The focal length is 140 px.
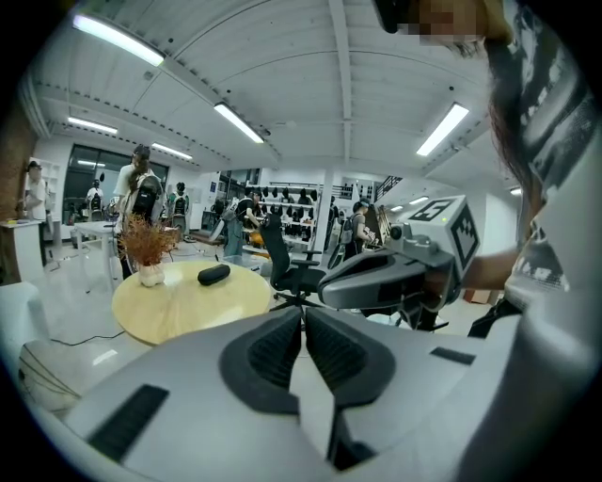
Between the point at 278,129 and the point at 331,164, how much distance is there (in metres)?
1.65

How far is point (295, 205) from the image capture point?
3.23 meters

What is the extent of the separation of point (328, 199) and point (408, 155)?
7.198 feet

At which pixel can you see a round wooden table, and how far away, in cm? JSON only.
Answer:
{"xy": [187, 307], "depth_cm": 33.1}

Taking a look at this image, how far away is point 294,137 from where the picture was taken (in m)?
2.76

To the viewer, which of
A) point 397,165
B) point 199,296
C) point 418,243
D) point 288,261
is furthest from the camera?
point 397,165

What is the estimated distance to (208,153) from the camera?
356.5 cm

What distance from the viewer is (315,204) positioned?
318.4cm

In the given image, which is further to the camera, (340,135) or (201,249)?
(201,249)

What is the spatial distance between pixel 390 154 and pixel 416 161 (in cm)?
67.3

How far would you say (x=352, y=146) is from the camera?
2.73 meters

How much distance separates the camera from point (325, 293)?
13.1 cm

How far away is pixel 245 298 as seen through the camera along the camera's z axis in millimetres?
460

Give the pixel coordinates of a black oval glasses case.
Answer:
(213, 275)

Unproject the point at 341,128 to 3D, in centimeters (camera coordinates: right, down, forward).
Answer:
(73.8, -206.0, 218.9)

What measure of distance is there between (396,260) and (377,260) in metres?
0.03

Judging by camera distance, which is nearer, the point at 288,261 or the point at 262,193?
the point at 288,261

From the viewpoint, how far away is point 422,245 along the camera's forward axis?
0.13 m

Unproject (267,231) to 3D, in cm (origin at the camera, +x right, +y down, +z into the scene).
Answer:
(-35.0, -8.2, 141.1)
